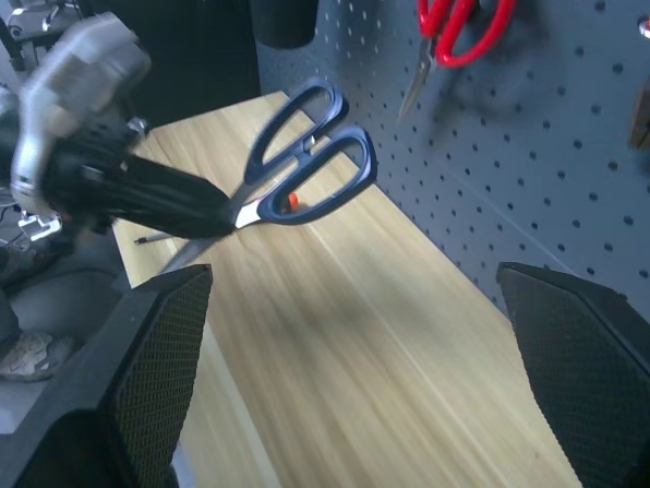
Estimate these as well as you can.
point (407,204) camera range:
449 mm
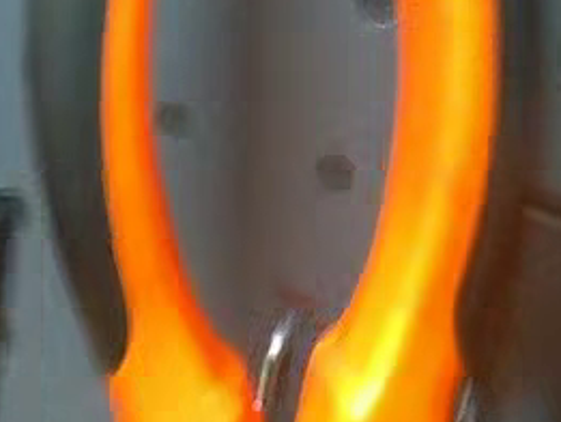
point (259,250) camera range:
125 mm
